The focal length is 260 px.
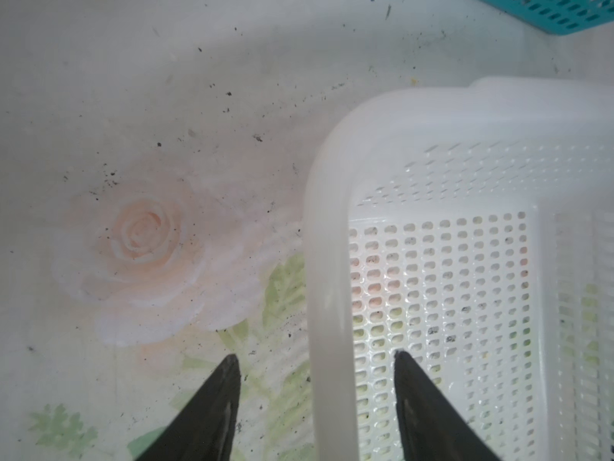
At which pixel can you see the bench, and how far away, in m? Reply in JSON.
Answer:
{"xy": [79, 100], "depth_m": 0.149}

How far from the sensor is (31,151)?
0.146 metres

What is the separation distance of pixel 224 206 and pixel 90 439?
5.76 inches

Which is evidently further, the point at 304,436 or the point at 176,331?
the point at 304,436

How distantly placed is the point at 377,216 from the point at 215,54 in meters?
0.147

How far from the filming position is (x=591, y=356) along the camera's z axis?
0.204 m

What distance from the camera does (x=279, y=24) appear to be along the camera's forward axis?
169 millimetres

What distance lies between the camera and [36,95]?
14.5 cm

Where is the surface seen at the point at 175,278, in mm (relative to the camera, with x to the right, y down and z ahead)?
(-80, 27, 164)

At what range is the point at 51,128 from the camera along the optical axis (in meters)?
0.147

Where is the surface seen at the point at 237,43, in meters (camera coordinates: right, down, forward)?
(-0.044, -0.112, 0.164)

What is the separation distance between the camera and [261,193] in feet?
0.565

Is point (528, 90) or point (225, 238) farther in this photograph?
point (225, 238)

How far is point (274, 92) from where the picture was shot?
0.171 m

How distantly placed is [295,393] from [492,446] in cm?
18.9

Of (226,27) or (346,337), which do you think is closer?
(346,337)

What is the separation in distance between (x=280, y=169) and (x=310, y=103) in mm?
48

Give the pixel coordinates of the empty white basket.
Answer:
[327, 279]

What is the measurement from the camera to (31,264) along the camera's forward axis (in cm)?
14.9
